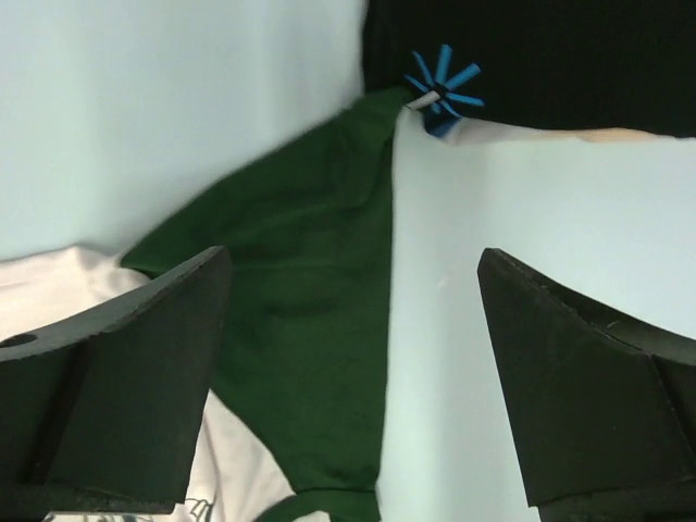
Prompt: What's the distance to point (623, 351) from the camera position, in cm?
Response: about 7.4 centimeters

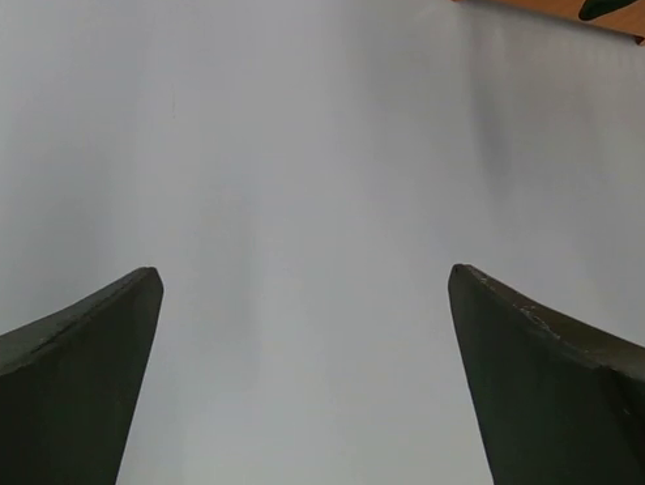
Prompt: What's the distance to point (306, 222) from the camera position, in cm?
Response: about 39.1 centimeters

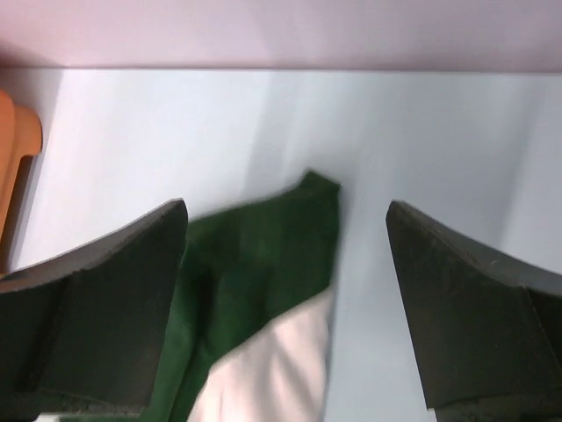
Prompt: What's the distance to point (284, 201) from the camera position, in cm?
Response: about 24.3 centimeters

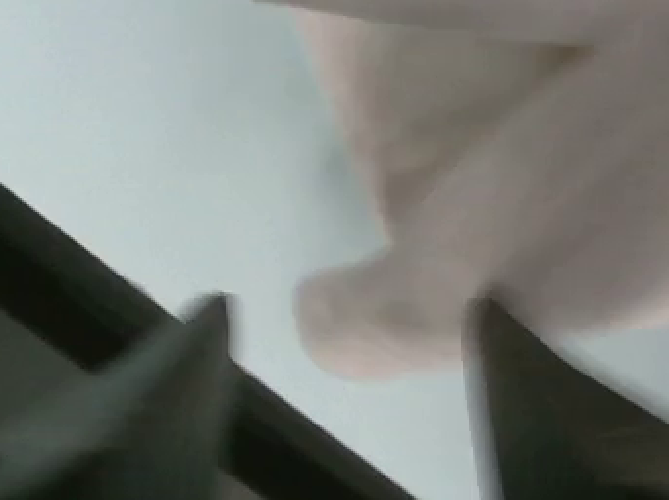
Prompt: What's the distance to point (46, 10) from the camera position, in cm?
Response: about 18.3 centimeters

